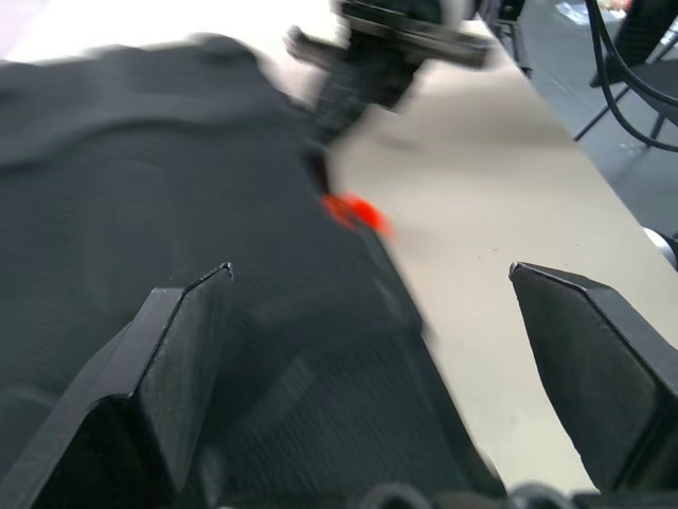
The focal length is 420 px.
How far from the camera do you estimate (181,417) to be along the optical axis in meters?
0.072

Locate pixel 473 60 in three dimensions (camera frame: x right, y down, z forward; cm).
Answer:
(6.6, -9.6, 20.2)

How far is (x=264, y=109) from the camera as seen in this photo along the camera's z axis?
0.228m

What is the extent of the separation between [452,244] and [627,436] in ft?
0.471

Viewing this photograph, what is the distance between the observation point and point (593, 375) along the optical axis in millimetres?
72

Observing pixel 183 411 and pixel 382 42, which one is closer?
pixel 183 411

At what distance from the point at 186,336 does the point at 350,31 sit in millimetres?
198

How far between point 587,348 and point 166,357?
0.073 meters

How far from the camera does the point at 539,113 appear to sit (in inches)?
11.62

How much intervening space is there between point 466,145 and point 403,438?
7.79 inches

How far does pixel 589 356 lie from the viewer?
0.074 meters

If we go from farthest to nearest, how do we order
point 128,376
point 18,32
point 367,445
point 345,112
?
point 18,32
point 345,112
point 367,445
point 128,376

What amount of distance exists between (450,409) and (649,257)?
0.508 ft

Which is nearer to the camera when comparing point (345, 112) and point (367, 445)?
point (367, 445)

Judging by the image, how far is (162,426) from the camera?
0.214ft

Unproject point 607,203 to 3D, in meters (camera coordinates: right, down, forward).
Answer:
(0.156, -0.032, 0.239)

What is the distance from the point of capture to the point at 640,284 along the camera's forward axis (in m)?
0.201

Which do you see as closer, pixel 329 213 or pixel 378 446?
pixel 378 446

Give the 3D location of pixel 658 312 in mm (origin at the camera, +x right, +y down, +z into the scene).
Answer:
(148, 25, 190)

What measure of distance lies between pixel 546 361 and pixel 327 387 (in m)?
0.060

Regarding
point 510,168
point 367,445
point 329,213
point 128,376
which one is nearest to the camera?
point 128,376

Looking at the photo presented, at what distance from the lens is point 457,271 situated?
19.3 cm

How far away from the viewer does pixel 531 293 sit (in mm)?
95
